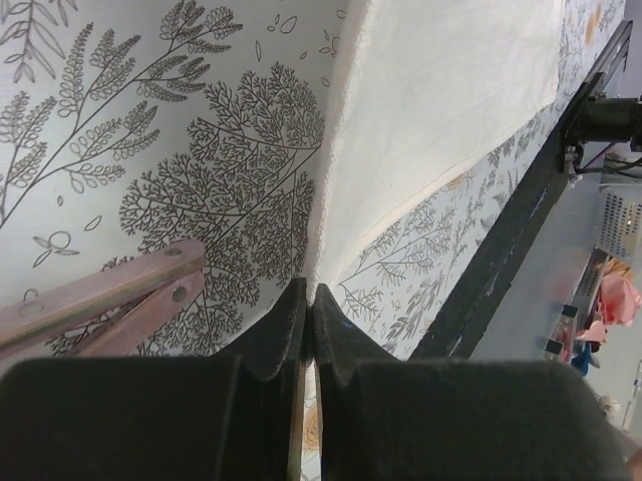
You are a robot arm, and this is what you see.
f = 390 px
**Question:** please estimate depth for the napkin at x=431, y=111
[1] 258 millimetres
[2] 170 millimetres
**Answer:** 1

**Question:** How far does the camera sit from the surface at x=316, y=257?
[1] 204 millimetres
[2] 130 millimetres
**Answer:** 1

**Question:** Let me know the depth of the surface at x=547, y=84.
[1] 901 millimetres
[2] 433 millimetres
**Answer:** 2

**Question:** the depth at the surface at x=120, y=276?
[1] 131 millimetres
[2] 91 millimetres
**Answer:** 1

